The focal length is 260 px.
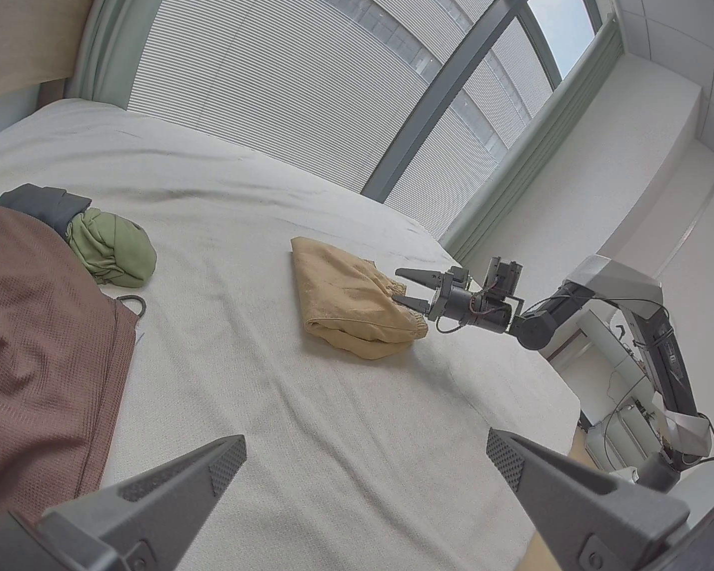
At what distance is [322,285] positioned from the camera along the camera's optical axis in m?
0.387

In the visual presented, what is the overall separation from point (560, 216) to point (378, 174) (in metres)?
1.444

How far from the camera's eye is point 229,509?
0.488ft

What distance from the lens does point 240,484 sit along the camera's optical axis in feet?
0.558

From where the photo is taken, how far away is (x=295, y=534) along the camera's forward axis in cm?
15.6

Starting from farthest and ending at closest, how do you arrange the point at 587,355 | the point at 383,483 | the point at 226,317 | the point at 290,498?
the point at 587,355
the point at 226,317
the point at 383,483
the point at 290,498

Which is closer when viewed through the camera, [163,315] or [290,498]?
[290,498]

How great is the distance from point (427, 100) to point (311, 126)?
0.694 m

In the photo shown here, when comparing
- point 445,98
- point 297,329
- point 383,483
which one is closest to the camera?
point 383,483

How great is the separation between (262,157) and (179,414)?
1.056 m

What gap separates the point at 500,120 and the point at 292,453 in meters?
2.082

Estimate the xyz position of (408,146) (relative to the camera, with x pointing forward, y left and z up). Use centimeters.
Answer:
(139.5, -29.1, 80.5)

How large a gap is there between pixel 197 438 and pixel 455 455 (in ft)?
1.096

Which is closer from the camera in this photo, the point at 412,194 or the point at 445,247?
the point at 412,194

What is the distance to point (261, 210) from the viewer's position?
22.69 inches

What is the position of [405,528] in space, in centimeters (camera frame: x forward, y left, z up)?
(19.9, -5.0, -25.1)

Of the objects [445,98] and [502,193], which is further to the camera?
[502,193]

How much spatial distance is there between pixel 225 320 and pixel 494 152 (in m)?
2.025

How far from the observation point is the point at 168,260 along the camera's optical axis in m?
0.315

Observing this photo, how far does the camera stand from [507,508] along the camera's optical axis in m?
0.267

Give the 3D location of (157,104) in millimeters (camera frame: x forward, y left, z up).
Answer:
(785, 816, 760)

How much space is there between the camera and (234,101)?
95.3cm

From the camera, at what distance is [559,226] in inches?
65.46
